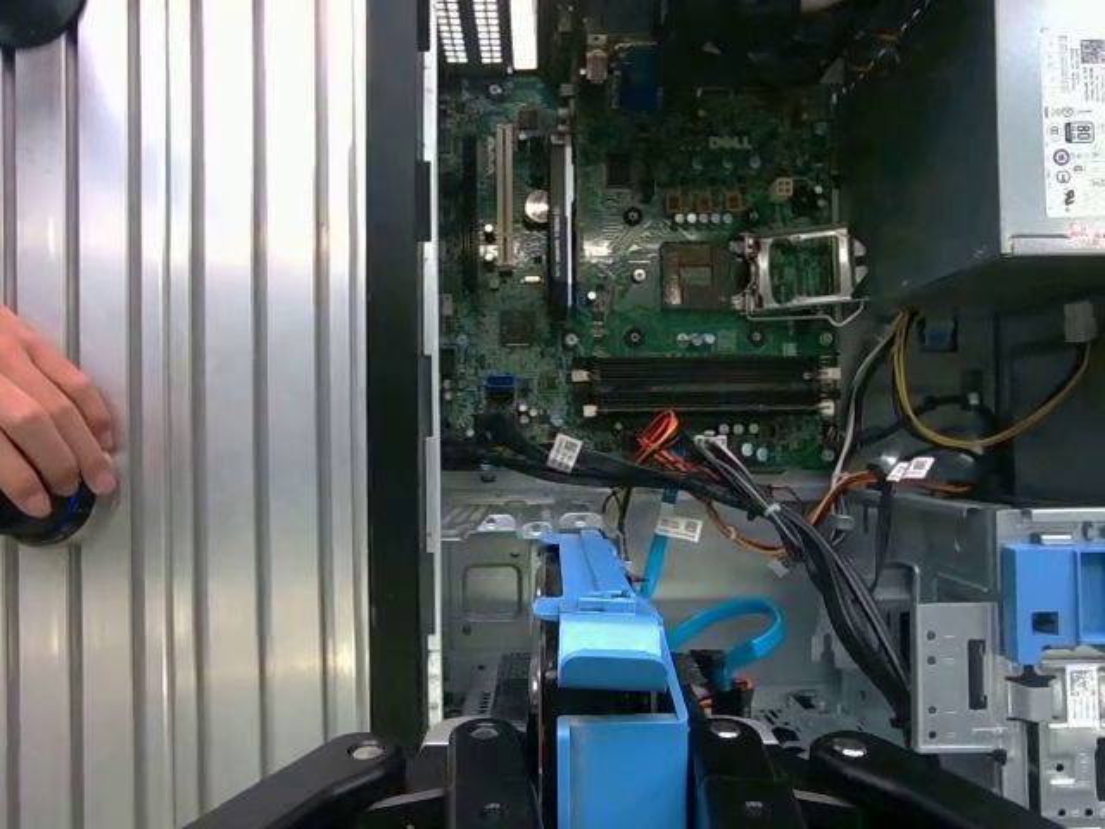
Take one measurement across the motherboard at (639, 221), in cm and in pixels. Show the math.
True span ≈ 22.0 cm
Edges: (639, 47), (639, 429)
Apparent span = 429 − 47 = 382 px
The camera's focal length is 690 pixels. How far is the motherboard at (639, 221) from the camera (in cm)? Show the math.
Depth = focal length × true span / apparent span = 690 × 22.0 / 382 = 39.7 cm
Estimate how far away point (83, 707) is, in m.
0.427
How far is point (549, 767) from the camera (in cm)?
11.3
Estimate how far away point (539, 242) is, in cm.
41.9
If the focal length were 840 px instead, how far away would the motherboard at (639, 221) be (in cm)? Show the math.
Depth = focal length × true span / apparent span = 840 × 22.0 / 382 = 48.4 cm
